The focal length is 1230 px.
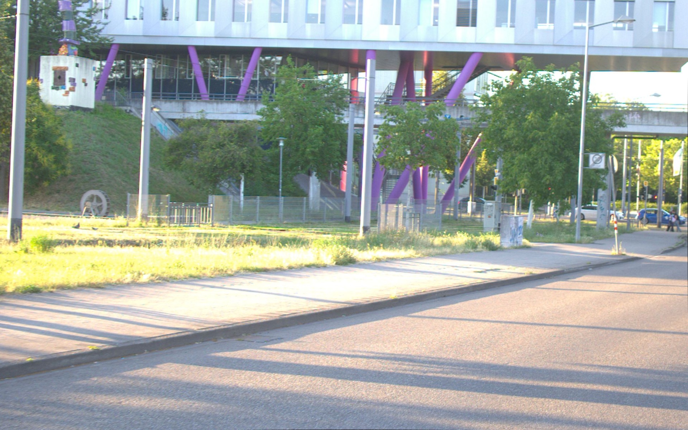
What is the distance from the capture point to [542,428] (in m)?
8.26

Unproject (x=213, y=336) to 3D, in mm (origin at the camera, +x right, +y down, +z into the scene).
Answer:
(-1407, 1368, 13426)

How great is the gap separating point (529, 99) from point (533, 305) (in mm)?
38633

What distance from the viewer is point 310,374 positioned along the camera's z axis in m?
10.7

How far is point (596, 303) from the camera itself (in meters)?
19.4

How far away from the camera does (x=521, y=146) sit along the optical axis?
56.5 m

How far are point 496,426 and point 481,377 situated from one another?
2379mm

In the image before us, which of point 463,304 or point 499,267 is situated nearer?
point 463,304

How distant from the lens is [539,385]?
10.3 m

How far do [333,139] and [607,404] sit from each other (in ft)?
182

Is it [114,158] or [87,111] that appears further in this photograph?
[87,111]

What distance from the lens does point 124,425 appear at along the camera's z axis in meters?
8.15

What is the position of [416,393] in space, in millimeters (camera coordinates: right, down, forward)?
(595, 1444, 9781)

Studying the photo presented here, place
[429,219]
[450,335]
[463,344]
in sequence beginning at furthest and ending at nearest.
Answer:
1. [429,219]
2. [450,335]
3. [463,344]

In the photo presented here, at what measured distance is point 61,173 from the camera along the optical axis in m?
60.6

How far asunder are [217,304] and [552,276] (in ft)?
41.2

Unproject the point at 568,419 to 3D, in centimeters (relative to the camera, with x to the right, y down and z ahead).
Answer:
(160, 147, 867)

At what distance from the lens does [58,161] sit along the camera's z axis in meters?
60.0

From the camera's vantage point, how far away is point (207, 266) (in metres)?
20.6

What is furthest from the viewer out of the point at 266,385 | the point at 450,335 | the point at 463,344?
the point at 450,335

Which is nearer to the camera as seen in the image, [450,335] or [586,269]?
[450,335]

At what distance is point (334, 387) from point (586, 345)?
4469 millimetres

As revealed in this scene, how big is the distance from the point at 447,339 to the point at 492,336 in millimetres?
687
